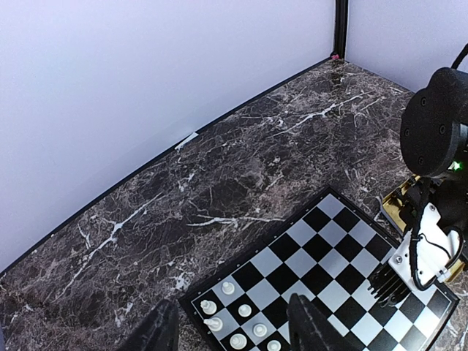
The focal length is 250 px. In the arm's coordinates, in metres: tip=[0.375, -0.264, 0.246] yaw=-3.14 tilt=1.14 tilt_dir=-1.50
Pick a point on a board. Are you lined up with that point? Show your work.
Board: at (322, 256)
Going straight down, the gripper lands at: (259, 340)
Gap right in the image ≈ 0.090 m
Gap up in the image ≈ 0.102 m
Image right, in the arm's axes = (cos(yaw), sin(yaw)) = (cos(-3.14), sin(-3.14)) = (-1.000, -0.002)
Image up, in the arm's axes = (-sin(yaw), cos(yaw)) = (0.002, -1.000)
Move = gap right * image right + gap up * image up = 0.090 * (-1.000, -0.002) + 0.102 * (0.002, -1.000) = (-0.090, -0.102) m
Goal = tip + move = (0.375, -0.264) + (-0.090, -0.102) = (0.285, -0.366) m
Distance to move = sqrt((-0.090)^2 + (-0.102)^2) = 0.136 m
Lined up (within 0.02 m)? 0.136 >= 0.02, so no
